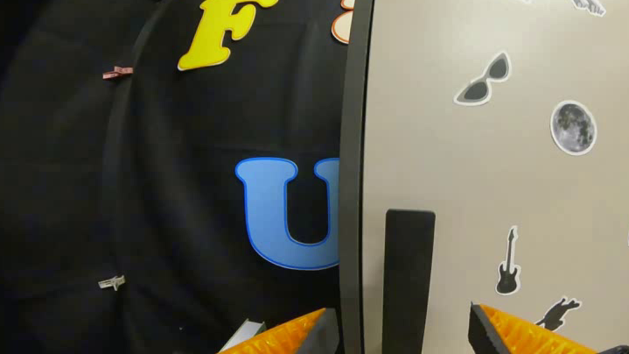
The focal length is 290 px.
**In this picture, how far from the camera is point (555, 315), in mm? A rough figure will do. Don't use digits.**
one hundred fifty-one millimetres

**Estimate how far from the lens point (197, 273) is. I need it in mm. A rough figure will do. Don't use digits.**
seven hundred sixty-six millimetres

**Point (226, 322): less than 1000 millimetres from camera?**
yes

**Range to point (249, 63), in mm? A rough figure will do. Don't use digits.**
seven hundred sixty-two millimetres

**How far off is point (290, 18) from whoever took this picture, in mm? A rough figure will do. Don't use digits.**
seven hundred forty-nine millimetres

